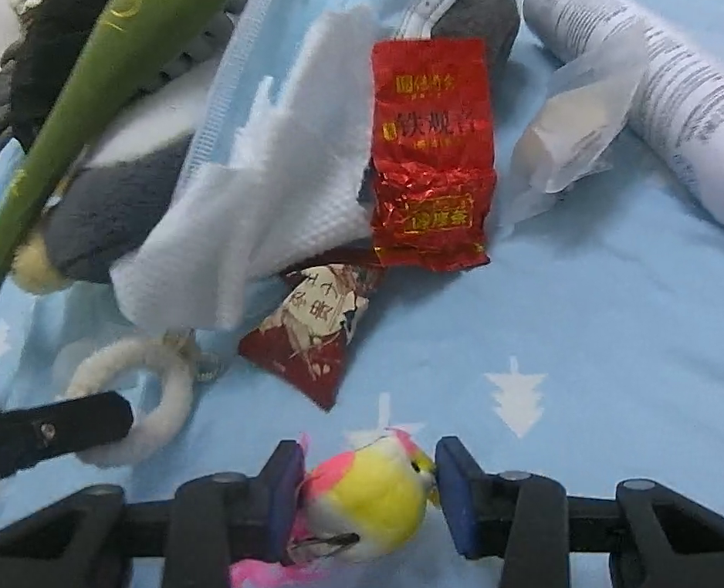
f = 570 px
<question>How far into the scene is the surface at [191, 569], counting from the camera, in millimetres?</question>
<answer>~65mm</answer>
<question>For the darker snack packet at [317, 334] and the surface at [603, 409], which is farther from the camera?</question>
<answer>The darker snack packet at [317, 334]</answer>
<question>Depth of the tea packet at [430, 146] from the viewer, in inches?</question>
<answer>~9.5in</answer>
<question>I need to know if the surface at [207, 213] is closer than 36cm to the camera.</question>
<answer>Yes</answer>
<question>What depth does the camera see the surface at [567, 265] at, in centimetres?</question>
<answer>~23.7cm</answer>
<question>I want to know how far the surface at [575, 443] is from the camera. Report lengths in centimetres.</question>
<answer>~18.7cm</answer>
